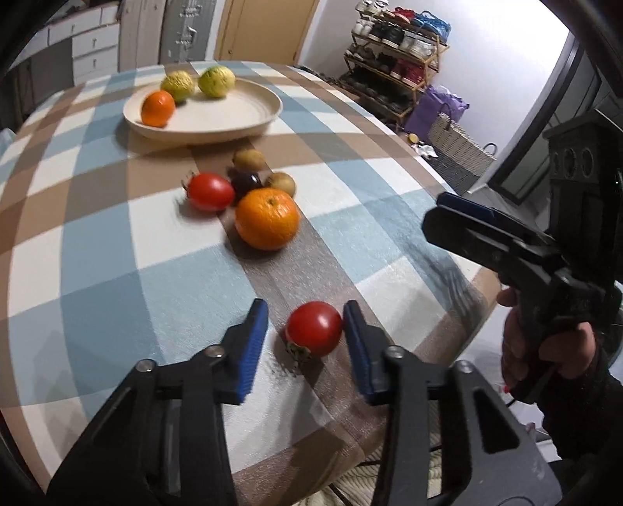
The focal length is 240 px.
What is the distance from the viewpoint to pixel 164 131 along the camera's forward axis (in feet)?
0.527

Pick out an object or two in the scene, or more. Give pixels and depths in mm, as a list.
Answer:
- shoe rack (396, 73): 1165 mm
- plate (233, 116): 251 mm

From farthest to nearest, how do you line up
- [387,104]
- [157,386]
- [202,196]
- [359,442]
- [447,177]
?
[387,104]
[447,177]
[202,196]
[359,442]
[157,386]

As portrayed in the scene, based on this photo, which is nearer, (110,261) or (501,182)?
(110,261)

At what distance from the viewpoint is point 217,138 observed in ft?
0.620

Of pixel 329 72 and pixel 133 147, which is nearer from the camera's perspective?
pixel 133 147

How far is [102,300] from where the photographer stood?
0.334 ft

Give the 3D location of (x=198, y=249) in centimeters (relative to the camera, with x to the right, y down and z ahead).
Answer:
(-7.4, -0.2, 14.5)

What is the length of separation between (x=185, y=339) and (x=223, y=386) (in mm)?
63

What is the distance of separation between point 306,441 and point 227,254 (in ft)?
0.409

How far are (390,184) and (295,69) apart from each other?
1.569 ft

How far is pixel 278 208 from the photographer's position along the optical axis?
143mm

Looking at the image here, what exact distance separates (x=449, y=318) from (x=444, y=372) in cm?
13.6

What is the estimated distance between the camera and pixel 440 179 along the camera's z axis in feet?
1.119

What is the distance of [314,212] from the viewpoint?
0.198 m

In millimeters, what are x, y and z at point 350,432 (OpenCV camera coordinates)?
(23, 104, 109)

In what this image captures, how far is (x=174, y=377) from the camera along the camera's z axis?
6.3cm

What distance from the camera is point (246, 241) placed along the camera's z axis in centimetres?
14.7
